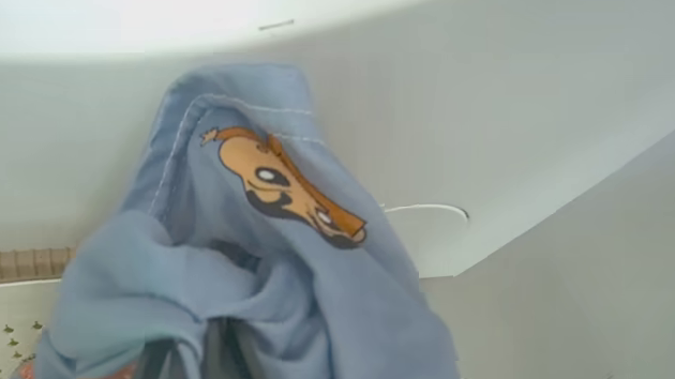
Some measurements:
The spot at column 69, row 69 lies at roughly 5 inches from the camera.
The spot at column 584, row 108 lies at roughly 10 inches from the camera.
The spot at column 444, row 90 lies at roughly 8 inches from the camera.
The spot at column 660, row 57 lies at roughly 9 inches from the camera.
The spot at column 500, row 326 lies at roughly 17 inches from the camera.
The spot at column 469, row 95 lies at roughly 8 inches from the camera.
